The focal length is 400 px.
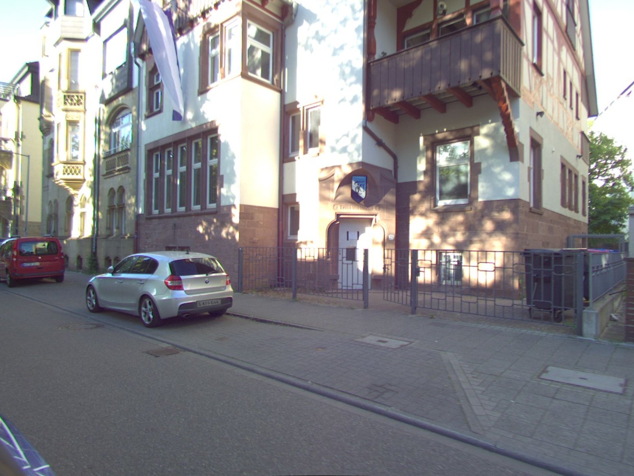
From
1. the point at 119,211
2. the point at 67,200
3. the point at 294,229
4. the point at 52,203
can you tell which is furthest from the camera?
the point at 52,203

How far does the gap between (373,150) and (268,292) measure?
4.96 meters

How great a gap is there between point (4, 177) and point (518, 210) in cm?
3678

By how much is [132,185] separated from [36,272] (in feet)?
15.4

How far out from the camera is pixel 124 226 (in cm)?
1693

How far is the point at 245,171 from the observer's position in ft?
39.2

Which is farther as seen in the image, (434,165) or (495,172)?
(434,165)

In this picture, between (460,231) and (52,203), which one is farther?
(52,203)

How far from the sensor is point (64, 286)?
579 inches

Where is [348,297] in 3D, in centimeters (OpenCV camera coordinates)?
(81, 149, 1018)

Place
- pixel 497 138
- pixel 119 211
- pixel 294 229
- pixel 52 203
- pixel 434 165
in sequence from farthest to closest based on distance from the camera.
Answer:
pixel 52 203 → pixel 119 211 → pixel 294 229 → pixel 434 165 → pixel 497 138

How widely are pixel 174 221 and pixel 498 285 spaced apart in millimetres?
10646

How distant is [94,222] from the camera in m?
19.1

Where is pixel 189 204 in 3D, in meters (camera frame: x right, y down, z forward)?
(-4.46, -1.14, 13.90)

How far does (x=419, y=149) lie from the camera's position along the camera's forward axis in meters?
11.6

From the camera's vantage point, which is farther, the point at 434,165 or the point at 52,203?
the point at 52,203

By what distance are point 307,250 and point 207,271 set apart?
4750 mm

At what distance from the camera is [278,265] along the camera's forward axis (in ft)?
41.9

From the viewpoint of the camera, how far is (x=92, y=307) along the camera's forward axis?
9138 millimetres

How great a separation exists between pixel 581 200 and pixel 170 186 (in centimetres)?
1699

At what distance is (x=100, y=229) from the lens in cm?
1877

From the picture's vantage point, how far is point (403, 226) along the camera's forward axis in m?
12.0

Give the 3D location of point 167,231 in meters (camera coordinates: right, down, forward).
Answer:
(-5.40, -0.22, 14.44)
